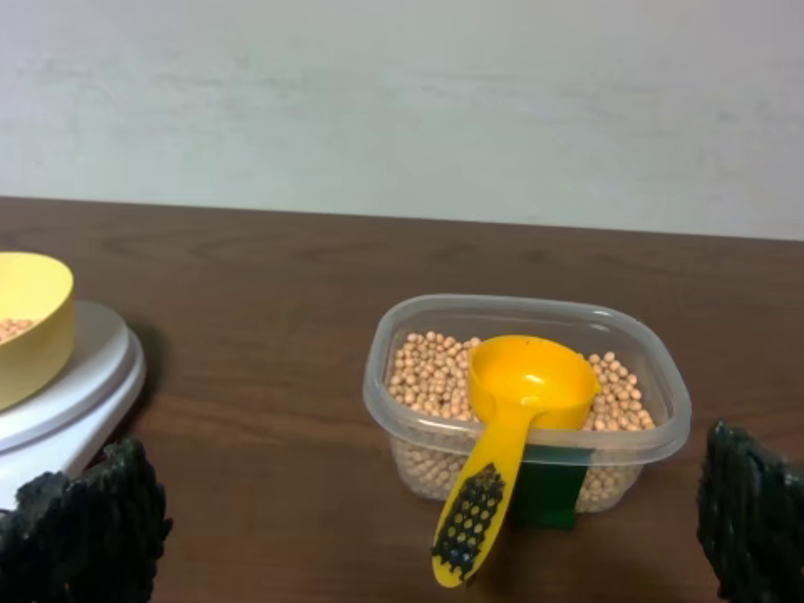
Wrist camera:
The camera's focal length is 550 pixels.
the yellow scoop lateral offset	right: 6.1cm
